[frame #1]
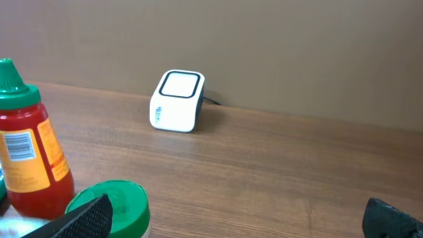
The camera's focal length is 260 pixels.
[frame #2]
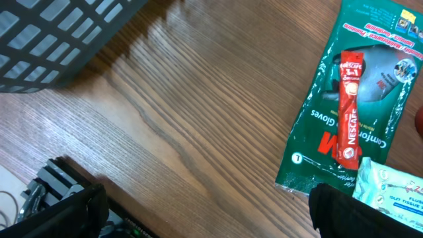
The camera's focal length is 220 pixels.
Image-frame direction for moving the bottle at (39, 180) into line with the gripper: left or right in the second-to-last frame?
right
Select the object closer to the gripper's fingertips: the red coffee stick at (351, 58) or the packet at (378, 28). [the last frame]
red coffee stick
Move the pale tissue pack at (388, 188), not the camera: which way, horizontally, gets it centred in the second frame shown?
left
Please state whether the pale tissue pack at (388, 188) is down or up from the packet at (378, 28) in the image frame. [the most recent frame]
down
